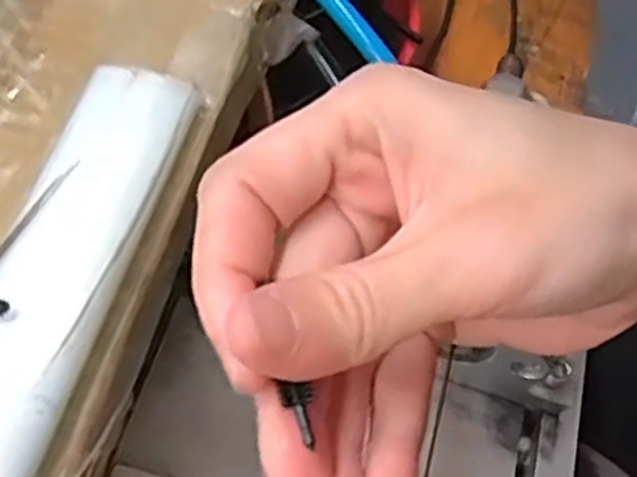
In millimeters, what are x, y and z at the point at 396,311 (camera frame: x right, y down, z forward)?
(15, 14, 150)

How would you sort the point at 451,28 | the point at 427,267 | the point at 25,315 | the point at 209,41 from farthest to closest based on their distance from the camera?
the point at 451,28, the point at 209,41, the point at 25,315, the point at 427,267

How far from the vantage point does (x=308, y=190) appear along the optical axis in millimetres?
166

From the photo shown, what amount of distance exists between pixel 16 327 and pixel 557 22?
339 mm

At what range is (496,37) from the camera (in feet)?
1.407

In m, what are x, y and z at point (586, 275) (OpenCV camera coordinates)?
(0.054, 0.007, 0.155)

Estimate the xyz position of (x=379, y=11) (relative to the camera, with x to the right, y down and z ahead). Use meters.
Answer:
(0.033, -0.115, 0.413)

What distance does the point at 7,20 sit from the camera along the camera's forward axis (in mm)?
246

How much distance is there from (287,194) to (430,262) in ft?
0.110

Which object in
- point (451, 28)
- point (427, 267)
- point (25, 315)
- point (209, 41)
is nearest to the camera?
point (427, 267)

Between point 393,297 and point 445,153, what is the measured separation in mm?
35

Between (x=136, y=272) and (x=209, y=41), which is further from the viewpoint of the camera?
(x=209, y=41)

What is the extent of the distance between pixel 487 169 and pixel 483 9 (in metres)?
0.308

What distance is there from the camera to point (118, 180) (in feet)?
0.658

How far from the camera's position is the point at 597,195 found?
158 millimetres

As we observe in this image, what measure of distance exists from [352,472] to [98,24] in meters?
0.152

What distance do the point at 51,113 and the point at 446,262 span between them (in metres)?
0.125

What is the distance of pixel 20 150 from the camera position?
0.221 metres

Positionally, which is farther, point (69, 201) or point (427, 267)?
point (69, 201)

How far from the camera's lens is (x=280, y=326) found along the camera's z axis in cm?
14.0

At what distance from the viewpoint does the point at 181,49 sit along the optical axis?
237mm

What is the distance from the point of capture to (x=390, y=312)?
0.491ft
